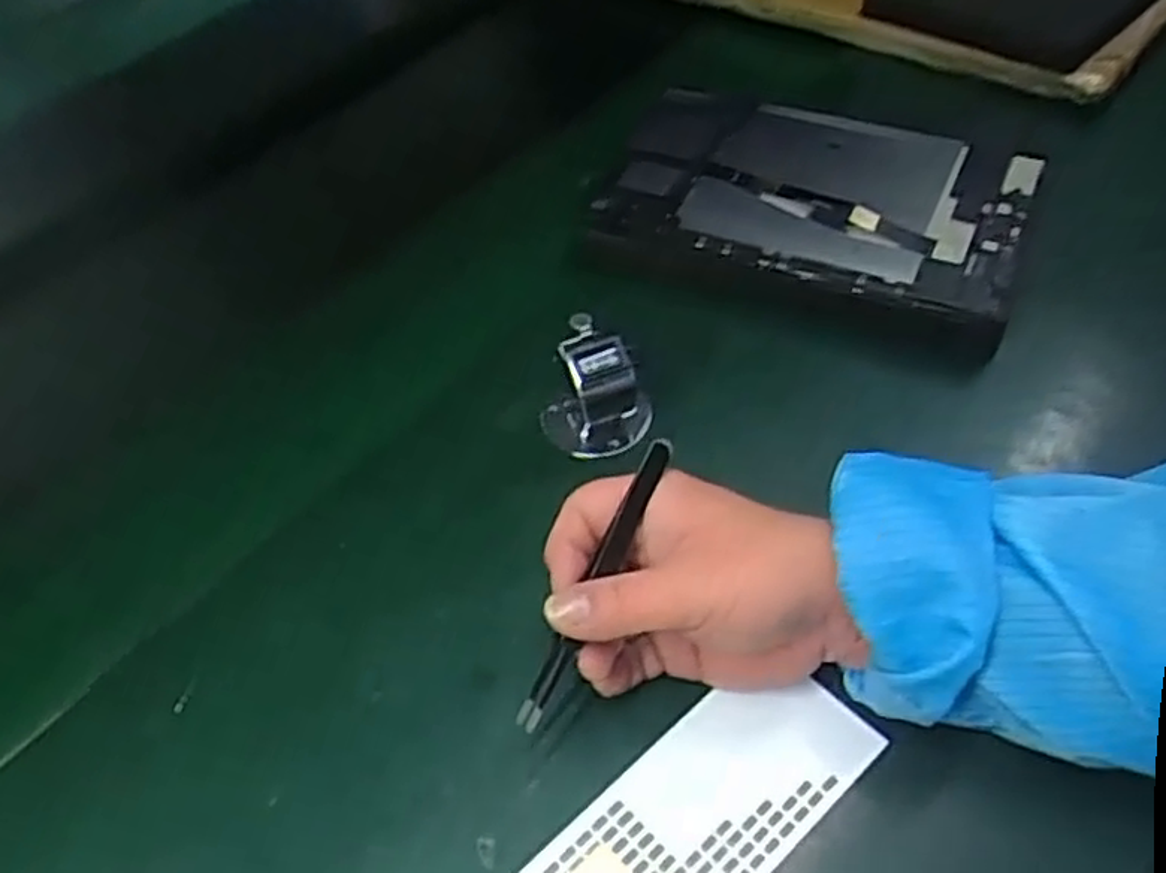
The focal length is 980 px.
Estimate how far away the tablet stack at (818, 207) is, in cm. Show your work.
Opposite edges: (625, 152), (1019, 260)
Physical size ≈ 24.5 cm
Size in the image = √((1019 - 625)² + (260 - 152)²) = 409 px
Distance from the camera = focal length × physical size / size in the image = 980 × 24.5 / 409 = 58.7 cm
